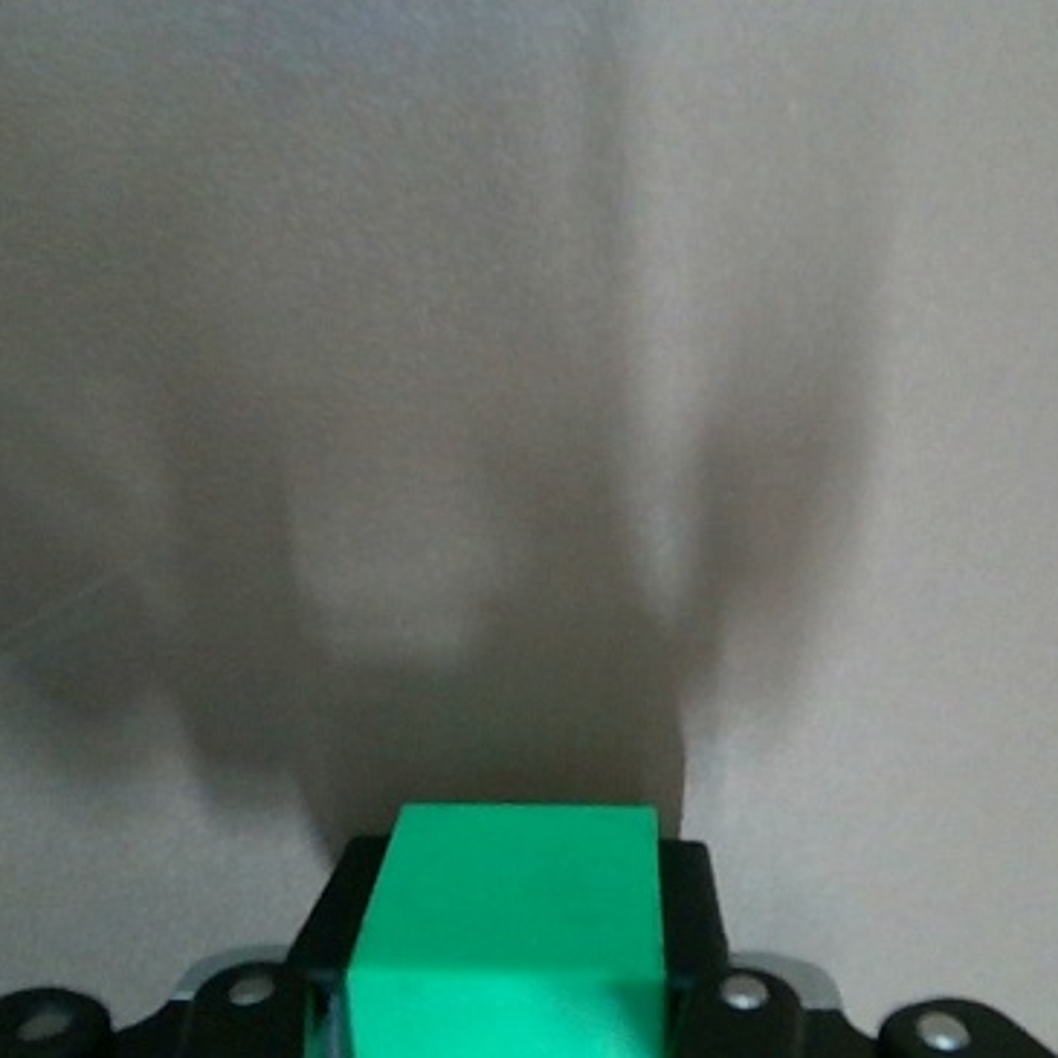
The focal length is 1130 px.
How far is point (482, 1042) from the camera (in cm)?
11.6
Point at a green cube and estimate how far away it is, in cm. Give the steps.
Location: (508, 972)
Edges: (352, 1008), (665, 1008)
Size in pixels = 665 − 352 = 313 px
Actual size ≈ 3.2 cm
Depth = focal length × actual size ÷ size in pixels = 1130 × 3.2 ÷ 313 = 11.6 cm
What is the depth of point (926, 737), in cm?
16.5
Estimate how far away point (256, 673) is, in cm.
15.3
